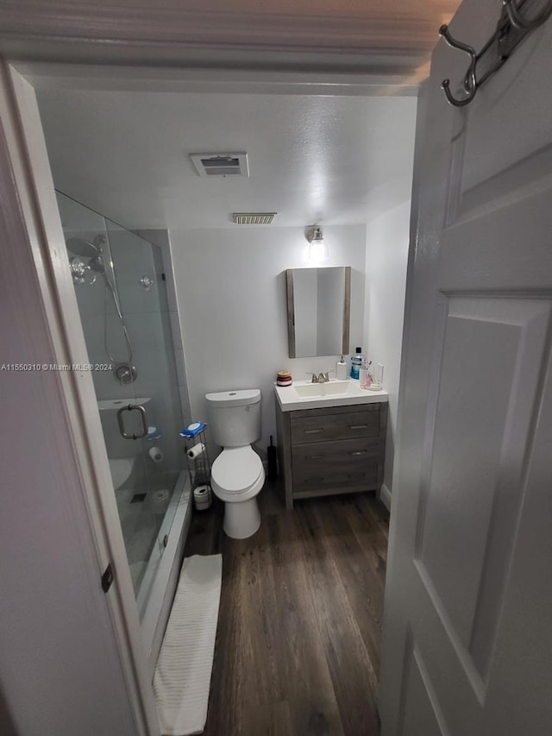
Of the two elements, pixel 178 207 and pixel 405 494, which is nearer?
pixel 405 494

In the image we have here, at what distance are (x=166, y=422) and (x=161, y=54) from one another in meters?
1.93

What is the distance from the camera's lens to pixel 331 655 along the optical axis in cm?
117

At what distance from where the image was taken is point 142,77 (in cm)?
47

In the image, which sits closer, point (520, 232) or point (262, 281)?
point (520, 232)

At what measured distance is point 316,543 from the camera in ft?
5.61

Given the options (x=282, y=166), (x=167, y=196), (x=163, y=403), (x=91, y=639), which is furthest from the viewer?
(x=163, y=403)

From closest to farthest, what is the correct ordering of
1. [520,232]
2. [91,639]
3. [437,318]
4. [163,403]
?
[520,232] < [437,318] < [91,639] < [163,403]

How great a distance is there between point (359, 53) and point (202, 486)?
7.71ft

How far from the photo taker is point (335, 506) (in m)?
2.00

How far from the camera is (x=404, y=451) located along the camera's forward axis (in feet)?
2.23

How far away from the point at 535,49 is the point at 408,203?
1487mm

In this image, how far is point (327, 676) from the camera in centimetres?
110

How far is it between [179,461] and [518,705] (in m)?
2.21

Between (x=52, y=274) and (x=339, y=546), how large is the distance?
1.94 m

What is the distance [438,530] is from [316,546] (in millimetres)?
1398

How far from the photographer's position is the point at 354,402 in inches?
71.8

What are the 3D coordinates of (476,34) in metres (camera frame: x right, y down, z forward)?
(0.28, -0.47, 0.37)

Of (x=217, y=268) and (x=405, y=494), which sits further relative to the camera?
(x=217, y=268)

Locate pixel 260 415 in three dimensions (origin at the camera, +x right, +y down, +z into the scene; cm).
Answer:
(-13, 38, 212)

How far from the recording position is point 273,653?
118 centimetres

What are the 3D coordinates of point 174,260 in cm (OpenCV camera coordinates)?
(-76, -80, 197)

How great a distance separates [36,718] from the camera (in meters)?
0.66
